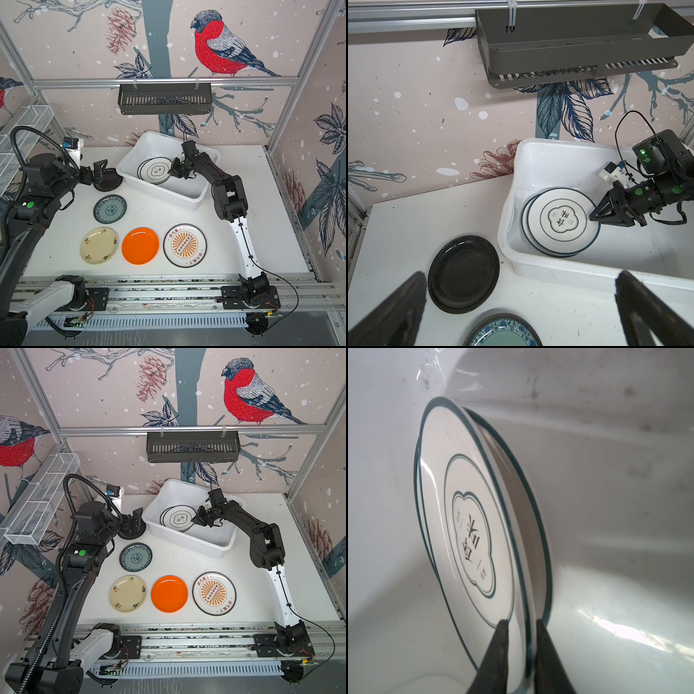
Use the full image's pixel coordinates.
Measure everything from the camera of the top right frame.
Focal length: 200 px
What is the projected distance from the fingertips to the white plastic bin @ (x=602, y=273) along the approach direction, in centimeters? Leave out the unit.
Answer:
13.3
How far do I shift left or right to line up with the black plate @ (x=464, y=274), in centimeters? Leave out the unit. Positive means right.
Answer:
-11.7
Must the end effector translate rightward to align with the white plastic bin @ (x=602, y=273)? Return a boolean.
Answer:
True
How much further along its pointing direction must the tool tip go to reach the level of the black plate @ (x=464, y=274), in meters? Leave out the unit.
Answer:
0.224
